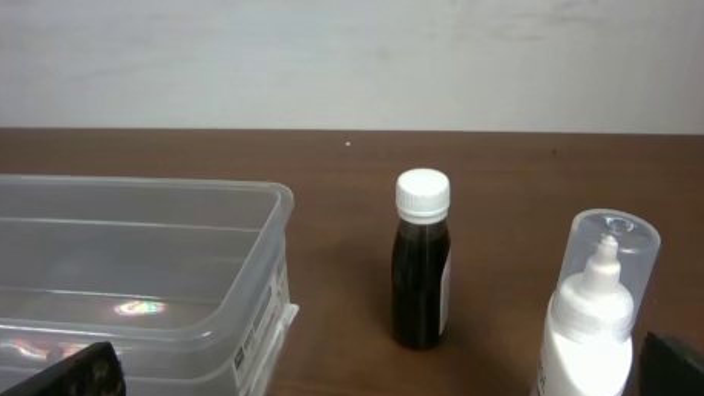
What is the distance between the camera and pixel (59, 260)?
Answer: Pixel (59, 260) sits about 37.2cm away.
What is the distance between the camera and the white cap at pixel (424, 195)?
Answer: The white cap at pixel (424, 195) sits about 26.9cm away.
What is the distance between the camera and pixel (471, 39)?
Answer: Pixel (471, 39) sits about 56.4cm away.
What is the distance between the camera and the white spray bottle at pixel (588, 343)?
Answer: The white spray bottle at pixel (588, 343) sits about 18.2cm away.
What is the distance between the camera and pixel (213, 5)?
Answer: Pixel (213, 5) sits about 59.0cm away.
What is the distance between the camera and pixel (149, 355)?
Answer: Pixel (149, 355) sits about 21.2cm away.
